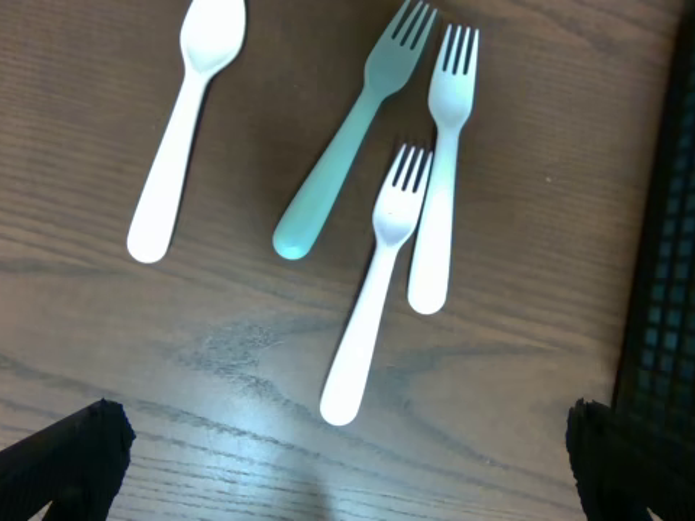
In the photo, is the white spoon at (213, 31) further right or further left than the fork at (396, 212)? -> left
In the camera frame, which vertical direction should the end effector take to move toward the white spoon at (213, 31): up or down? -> up
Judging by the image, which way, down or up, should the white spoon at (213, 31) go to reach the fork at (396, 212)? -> down
